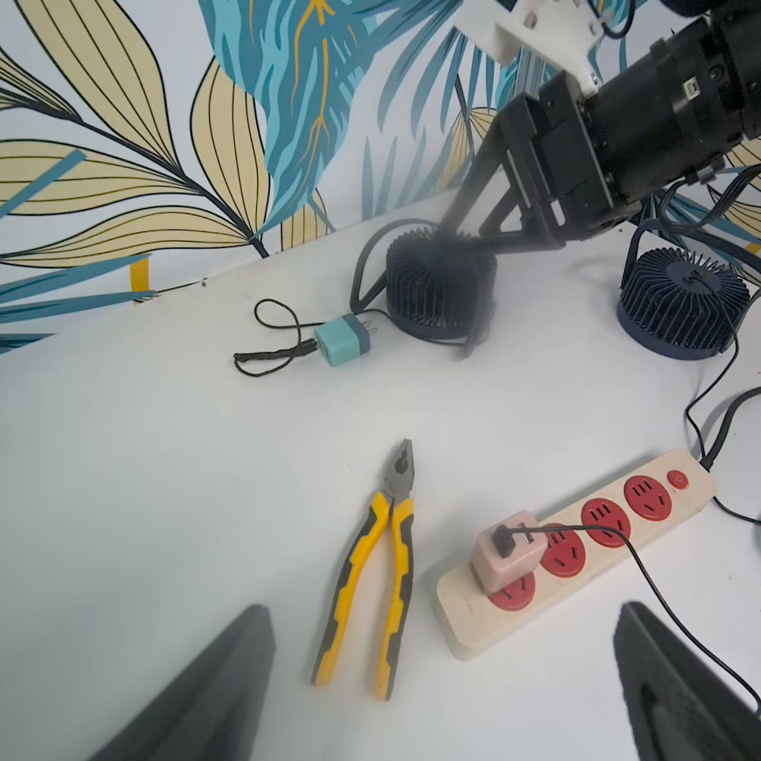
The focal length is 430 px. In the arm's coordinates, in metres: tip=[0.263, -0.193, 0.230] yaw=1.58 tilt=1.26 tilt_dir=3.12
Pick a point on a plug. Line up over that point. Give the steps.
Plug: pixel (508, 553)
Spot straight below the gripper: (407, 754)
Gap right in the image: about 0.051 m
Gap up in the image: about 0.077 m
Image right, in the arm's axes = (cos(yaw), sin(yaw)) = (cos(1.58), sin(1.58)) = (-0.009, 1.000)
Image up, in the arm's axes = (-sin(yaw), cos(yaw)) = (-1.000, -0.009)
Move = gap right * image right + gap up * image up = 0.051 * (-0.009, 1.000) + 0.077 * (-1.000, -0.009) = (-0.077, 0.050) m
Goal = tip + move = (0.263, -0.193) + (-0.077, 0.050) = (0.186, -0.143) m
Distance to move = sqrt((-0.077)^2 + 0.050^2) = 0.092 m
Already lined up (within 0.02 m)? 0.092 >= 0.02, so no
